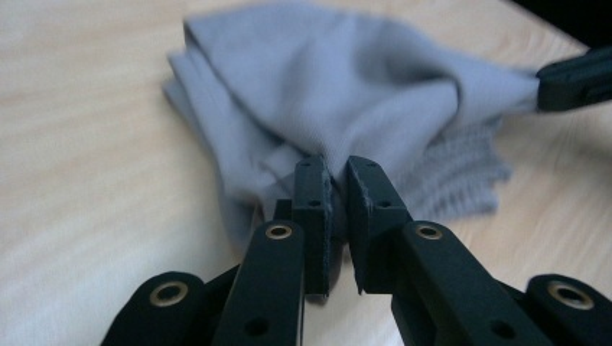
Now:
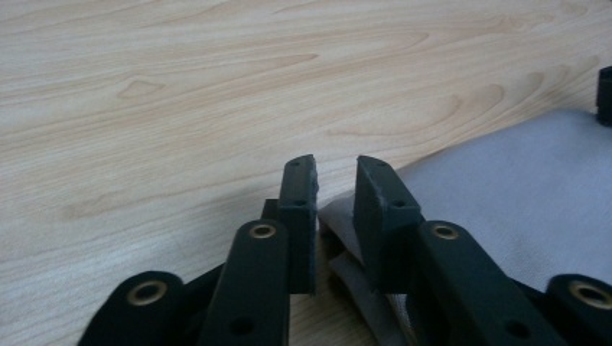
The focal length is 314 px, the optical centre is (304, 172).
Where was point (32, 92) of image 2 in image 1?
out of view
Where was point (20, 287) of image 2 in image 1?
out of view
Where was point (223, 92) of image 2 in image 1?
[110, 31]
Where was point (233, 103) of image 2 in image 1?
[119, 36]
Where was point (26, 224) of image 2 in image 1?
out of view
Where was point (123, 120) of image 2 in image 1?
[31, 49]
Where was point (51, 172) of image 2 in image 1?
out of view
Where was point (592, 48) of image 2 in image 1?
out of view
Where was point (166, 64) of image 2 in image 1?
[63, 15]
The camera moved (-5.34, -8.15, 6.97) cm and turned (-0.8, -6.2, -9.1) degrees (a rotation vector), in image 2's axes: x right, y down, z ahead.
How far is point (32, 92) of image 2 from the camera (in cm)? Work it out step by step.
Same point in image 1: out of view, so can't triangulate
Depth ≈ 14.1 cm
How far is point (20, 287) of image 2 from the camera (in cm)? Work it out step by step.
Same point in image 1: out of view, so can't triangulate
Depth ≈ 10.1 cm
